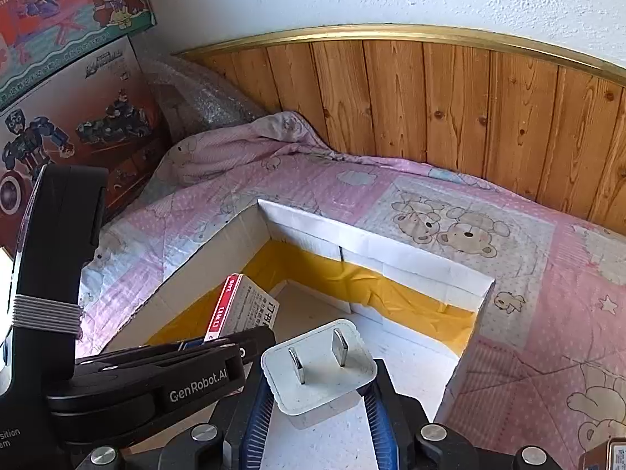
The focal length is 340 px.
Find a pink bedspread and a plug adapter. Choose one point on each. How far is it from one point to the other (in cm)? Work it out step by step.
Pink bedspread: at (595, 303), depth ≈ 29.8 cm
Plug adapter: at (318, 366), depth ≈ 10.3 cm
Difference in the image plane ≈ 32.2 cm
Depth difference = 29.8 - 10.3 = 19.5 cm
Distance = √(difference in the image plane² + depth difference²) = √(32.2² + 19.5²) = 37.6 cm
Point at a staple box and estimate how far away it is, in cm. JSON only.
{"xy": [240, 308], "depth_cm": 20.1}
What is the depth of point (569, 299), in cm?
31.2
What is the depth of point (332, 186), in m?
0.52
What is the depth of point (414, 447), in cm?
7.5
